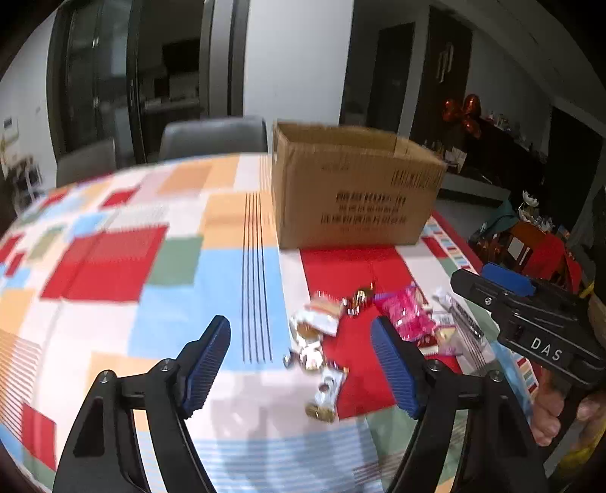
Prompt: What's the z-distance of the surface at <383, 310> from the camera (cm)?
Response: About 25.5 centimetres.

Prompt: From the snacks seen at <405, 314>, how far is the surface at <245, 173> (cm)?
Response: About 47.8 centimetres.

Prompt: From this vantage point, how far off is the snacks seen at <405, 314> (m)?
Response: About 0.222 metres.

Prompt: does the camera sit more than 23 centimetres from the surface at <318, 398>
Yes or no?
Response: No.

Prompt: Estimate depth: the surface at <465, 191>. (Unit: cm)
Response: About 219.9 centimetres.

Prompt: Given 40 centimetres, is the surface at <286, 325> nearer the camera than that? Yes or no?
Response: Yes.

